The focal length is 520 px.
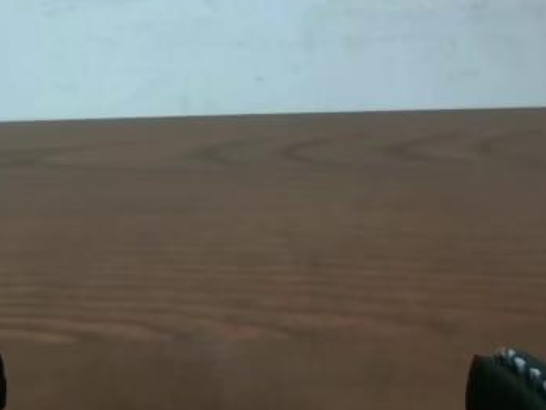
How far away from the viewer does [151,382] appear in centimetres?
28.8

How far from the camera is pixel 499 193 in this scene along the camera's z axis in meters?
0.461

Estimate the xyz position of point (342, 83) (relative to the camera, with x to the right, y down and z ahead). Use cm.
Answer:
(7.8, -13.9, 58.9)

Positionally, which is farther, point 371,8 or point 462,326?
point 371,8

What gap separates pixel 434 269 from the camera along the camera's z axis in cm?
37.5

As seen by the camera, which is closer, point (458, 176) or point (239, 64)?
point (458, 176)

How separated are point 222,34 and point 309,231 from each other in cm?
26.2

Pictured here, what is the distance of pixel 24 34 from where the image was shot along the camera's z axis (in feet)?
1.758

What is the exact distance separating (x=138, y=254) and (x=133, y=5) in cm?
28.9

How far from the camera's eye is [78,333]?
318mm

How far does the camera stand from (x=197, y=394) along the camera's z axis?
283 millimetres

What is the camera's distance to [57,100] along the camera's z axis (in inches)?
22.74

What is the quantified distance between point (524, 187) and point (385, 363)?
0.837ft

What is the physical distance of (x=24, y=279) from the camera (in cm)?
36.0

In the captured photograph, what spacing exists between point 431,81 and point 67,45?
1.343 feet

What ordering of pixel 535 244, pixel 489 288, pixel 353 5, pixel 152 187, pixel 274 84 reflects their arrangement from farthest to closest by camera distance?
pixel 274 84, pixel 353 5, pixel 152 187, pixel 535 244, pixel 489 288

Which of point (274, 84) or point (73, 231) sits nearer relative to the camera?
point (73, 231)

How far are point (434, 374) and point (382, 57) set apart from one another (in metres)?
0.383

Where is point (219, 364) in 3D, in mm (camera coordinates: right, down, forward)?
(-32, 93, 300)

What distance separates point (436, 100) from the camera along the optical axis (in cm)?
61.0

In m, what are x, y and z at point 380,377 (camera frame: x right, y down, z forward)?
(0.060, 0.097, 0.296)

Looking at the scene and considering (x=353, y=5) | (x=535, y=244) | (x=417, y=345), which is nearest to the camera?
(x=417, y=345)

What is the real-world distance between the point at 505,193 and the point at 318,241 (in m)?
0.183
